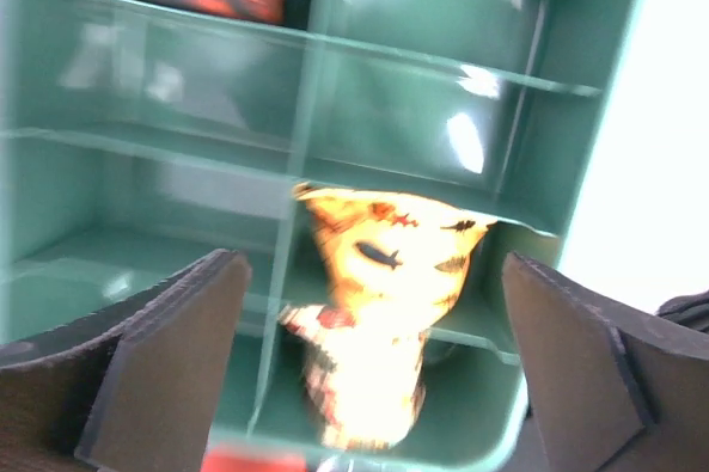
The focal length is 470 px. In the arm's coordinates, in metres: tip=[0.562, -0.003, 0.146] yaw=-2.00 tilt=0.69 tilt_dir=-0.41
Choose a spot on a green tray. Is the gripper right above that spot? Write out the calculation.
Green tray: pixel (445, 78)
Spot straight below the gripper: (376, 222)
Gap right in the image ≈ 0.037 m
Gap up in the image ≈ 0.066 m
Image right, in the arm's axes = (cos(yaw), sin(yaw)) = (cos(-2.00), sin(-2.00)) = (-0.416, -0.909)
Image up, in the arm's axes = (-sin(yaw), cos(yaw)) = (0.909, -0.416)
Move = gap right × image right + gap up × image up = 0.037 × (-0.416, -0.909) + 0.066 × (0.909, -0.416) = (0.045, -0.061) m
Target = tip + move = (0.562, -0.003) + (0.045, -0.061) = (0.607, -0.064) m
Distance to move = √(0.045² + (-0.061)²) = 0.076 m
Lined up (within 0.02 m)? 0.076 ≥ 0.02, so no
